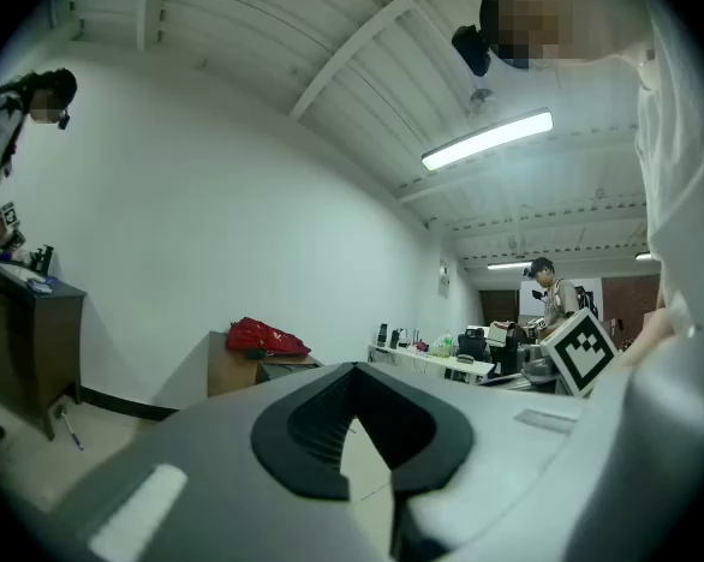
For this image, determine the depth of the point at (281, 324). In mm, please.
around 1338 mm
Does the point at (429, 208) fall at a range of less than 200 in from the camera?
yes
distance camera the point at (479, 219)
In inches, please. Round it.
around 107 in
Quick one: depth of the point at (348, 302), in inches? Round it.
around 71 in
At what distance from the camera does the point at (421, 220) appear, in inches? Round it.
around 116 in
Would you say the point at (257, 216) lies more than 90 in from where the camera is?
no
